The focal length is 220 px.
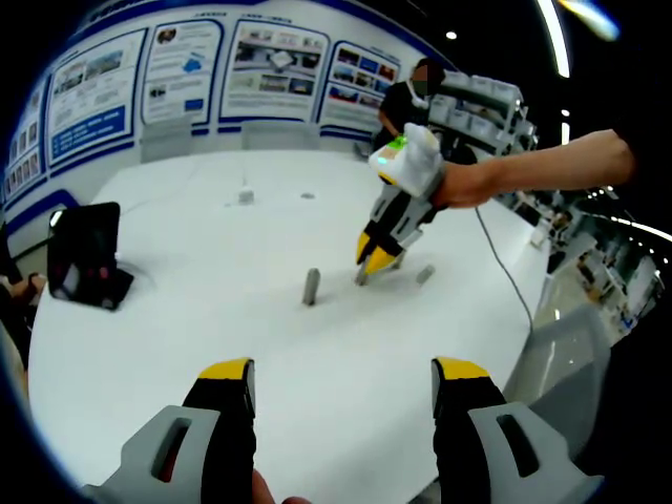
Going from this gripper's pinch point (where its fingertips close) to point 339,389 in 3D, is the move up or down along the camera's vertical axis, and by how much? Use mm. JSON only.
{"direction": "down", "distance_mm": 80}

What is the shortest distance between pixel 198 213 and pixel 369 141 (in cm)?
261.7

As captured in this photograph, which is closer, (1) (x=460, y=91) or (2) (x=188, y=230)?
(2) (x=188, y=230)

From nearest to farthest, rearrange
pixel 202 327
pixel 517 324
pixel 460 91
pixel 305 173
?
pixel 202 327
pixel 517 324
pixel 305 173
pixel 460 91

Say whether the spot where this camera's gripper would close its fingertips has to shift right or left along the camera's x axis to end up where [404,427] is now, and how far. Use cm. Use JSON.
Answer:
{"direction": "right", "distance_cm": 6.4}

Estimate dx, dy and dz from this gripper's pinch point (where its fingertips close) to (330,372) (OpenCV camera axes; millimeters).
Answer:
(-14, 66, 104)

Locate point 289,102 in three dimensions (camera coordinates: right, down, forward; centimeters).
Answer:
(-48.6, -149.2, 173.3)

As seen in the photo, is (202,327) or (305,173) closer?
(202,327)

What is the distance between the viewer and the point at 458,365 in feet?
0.288

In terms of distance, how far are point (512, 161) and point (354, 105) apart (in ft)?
8.037

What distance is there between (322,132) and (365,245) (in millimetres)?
2284

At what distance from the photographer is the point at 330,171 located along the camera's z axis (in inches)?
31.92

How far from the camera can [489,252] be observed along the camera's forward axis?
0.569 m

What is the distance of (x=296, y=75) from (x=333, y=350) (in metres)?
2.292

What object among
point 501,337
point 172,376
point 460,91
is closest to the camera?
point 172,376

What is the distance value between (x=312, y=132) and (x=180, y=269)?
3.392 feet

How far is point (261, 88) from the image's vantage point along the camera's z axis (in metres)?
1.502

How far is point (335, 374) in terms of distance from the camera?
0.219 metres

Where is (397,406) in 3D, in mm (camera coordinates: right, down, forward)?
(62, 162, 196)

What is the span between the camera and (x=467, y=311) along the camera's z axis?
13.46 inches

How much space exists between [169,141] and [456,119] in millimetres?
2957

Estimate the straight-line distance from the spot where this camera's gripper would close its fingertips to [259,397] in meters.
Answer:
0.131

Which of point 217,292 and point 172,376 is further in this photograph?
point 217,292

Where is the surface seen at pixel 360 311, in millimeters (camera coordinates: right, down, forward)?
(29, 74, 300)

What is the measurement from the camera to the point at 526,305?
39.3cm

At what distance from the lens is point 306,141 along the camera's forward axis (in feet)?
3.479

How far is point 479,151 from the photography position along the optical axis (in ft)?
8.969
